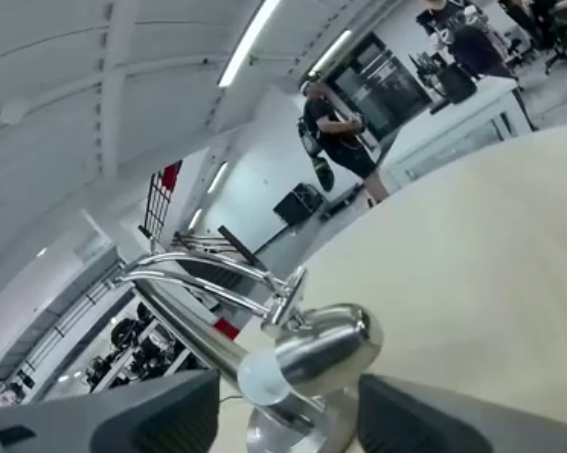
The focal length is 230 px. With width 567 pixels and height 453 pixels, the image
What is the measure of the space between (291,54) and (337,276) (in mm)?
5092

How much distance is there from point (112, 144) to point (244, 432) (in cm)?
302.8

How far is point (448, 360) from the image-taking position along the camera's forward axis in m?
0.157

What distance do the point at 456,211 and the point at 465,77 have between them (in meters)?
0.855

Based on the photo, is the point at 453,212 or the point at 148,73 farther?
the point at 148,73

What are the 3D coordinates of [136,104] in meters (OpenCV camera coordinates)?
(-1.717, -1.483, 2.355)

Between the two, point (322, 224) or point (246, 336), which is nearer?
point (246, 336)

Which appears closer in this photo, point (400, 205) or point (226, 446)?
point (226, 446)

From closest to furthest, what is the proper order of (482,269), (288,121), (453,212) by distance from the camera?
(482,269), (453,212), (288,121)

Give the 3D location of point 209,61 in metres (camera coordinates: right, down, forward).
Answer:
(-0.974, -2.212, 2.728)

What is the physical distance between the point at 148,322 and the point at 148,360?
396 mm

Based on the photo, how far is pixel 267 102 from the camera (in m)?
4.742

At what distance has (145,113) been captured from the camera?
8.583 ft

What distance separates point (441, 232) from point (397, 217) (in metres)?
0.176

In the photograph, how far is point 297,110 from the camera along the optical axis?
14.930 ft

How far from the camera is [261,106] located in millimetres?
4822

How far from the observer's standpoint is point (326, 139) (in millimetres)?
2331

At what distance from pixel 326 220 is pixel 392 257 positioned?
4.519 meters

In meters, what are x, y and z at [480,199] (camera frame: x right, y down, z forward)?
(0.314, -0.054, 0.301)

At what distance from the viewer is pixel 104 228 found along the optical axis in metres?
2.460

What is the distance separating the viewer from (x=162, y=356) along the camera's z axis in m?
1.914

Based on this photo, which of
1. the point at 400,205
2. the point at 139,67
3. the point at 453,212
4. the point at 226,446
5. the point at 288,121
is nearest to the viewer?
the point at 226,446

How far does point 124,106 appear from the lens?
2.205 m
